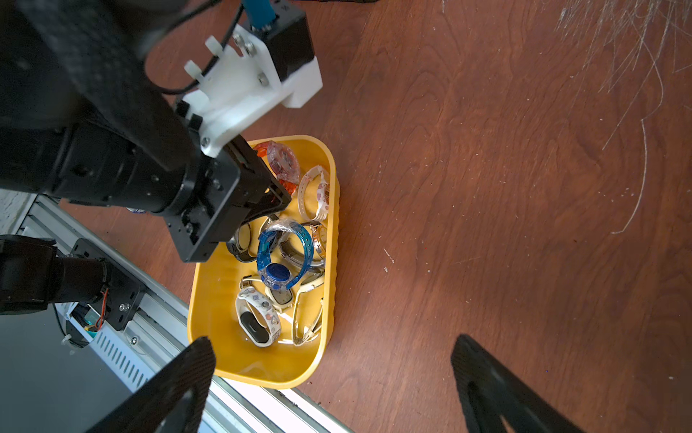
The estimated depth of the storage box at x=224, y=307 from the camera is 297 mm.
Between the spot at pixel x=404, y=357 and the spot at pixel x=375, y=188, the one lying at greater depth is the spot at pixel x=375, y=188.
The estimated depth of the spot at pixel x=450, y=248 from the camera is 270 mm.
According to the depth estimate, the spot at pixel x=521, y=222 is 257 mm from the camera.
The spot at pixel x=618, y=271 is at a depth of 226 mm.
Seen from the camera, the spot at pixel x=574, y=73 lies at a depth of 277 mm.
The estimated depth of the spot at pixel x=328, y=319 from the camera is 239 mm.
